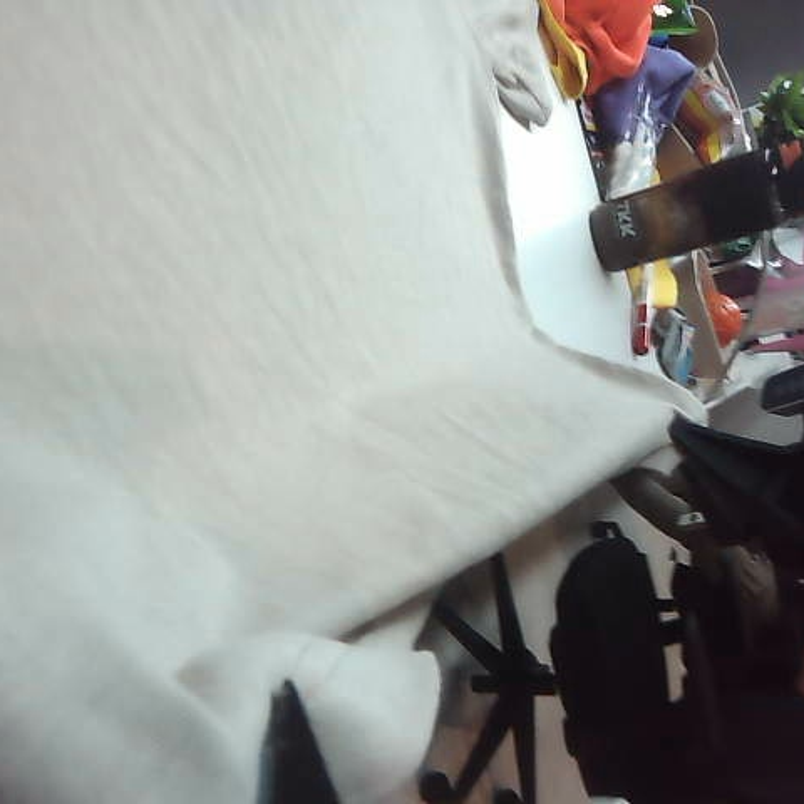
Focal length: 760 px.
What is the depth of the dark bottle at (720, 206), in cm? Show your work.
Actual size: about 6.8 cm
Opposite edges: (707, 167), (732, 240)
Apparent size = sqrt((732 - 707)^2 + (240 - 167)^2) = 77 px
Depth = focal length * actual size / apparent size = 760 * 6.8 / 77 = 67.1 cm
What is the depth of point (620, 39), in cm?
78.6
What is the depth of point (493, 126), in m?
0.53
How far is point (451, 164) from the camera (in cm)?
47.3
